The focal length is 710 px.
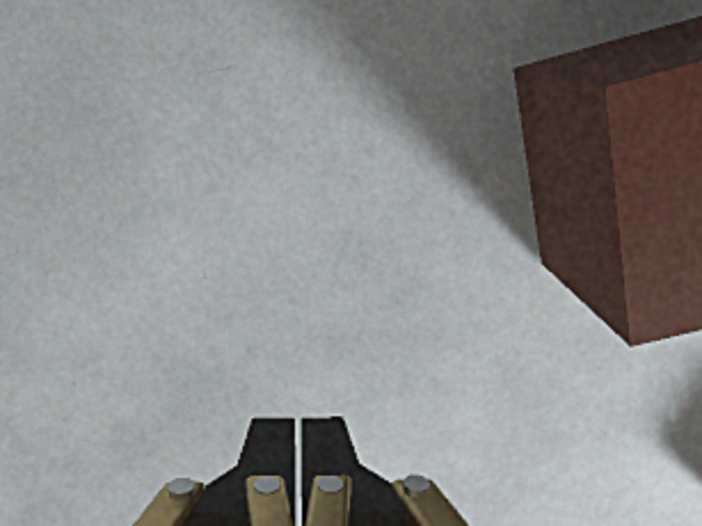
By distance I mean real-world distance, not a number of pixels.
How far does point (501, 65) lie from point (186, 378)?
0.126 metres

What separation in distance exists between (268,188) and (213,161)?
0.055 ft

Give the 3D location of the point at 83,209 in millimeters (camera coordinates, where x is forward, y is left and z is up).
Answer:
(192, 74, 15)

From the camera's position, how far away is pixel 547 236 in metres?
0.198

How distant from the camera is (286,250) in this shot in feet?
0.663

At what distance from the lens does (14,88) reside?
18.1cm

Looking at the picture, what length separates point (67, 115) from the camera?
0.184 m

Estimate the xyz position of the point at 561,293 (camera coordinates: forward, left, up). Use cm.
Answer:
(21.5, -6.2, -0.9)

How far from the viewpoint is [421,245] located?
20.6 centimetres

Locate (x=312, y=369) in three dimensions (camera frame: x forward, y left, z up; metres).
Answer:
(0.215, 0.012, -0.033)

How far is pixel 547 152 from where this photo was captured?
0.595ft

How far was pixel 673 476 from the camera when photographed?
0.240 metres

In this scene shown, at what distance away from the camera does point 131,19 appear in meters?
0.179

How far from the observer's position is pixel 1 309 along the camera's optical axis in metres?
0.199
